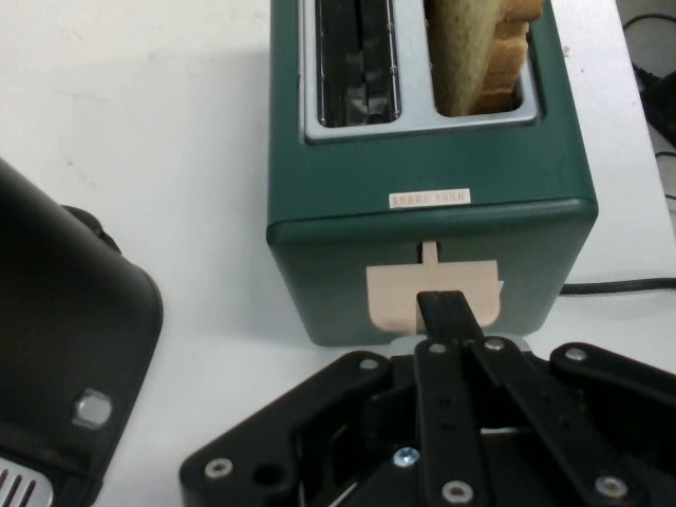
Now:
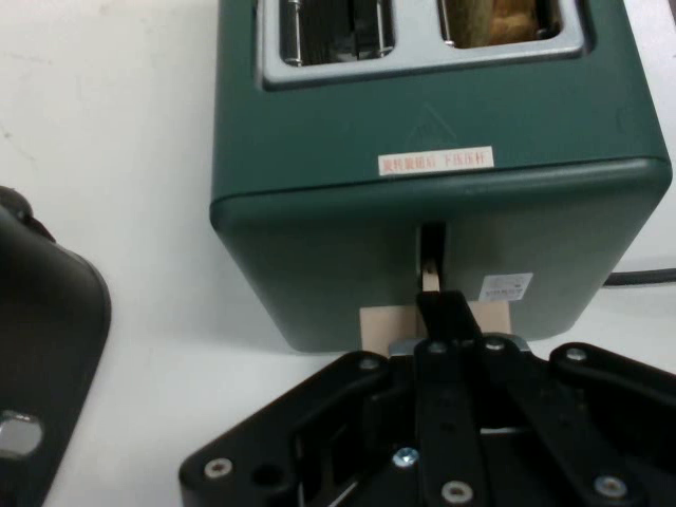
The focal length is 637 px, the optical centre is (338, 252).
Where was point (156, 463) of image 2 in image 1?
[202, 434]
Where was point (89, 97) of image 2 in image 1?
[141, 132]
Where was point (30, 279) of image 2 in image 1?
[106, 285]
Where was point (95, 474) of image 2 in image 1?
[152, 443]
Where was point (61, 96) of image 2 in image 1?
[117, 131]
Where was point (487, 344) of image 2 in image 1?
on the gripper
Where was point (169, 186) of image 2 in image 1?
[209, 208]
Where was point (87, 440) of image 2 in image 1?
[145, 416]
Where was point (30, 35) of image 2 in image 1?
[88, 77]
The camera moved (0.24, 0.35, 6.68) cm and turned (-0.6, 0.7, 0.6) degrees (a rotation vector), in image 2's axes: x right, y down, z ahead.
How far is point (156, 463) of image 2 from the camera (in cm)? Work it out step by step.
Same point in image 1: (202, 434)
Lens distortion: small
Without the rotation = (202, 434) rotated by (0.6, -0.7, -0.6) degrees = (196, 429)
Disparity in x = 196 − 156 = 40 px
Pixels from centre = 196 − 338 = -142 px
Depth = (focal length × move right − pixels from centre × move ahead) / disparity = (637 × 0.24 − (-142) × 6.68) / 40 = (152.88 − (-948.56)) / 40 = 1101.44 / 40 = 27.5 cm
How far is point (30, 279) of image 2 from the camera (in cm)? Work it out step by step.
Same point in image 1: (106, 285)
Lens distortion: small
Without the rotation = (106, 285) rotated by (0.6, -0.7, -0.6) degrees = (98, 281)
Disparity in x = 98 − 30 = 68 px
Pixels from centre = 98 − 338 = -240 px
Depth = (focal length × move right − pixels from centre × move ahead) / disparity = (637 × 0.24 − (-240) × 6.68) / 68 = (152.88 − (-1603.2)) / 68 = 1756.08 / 68 = 25.8 cm
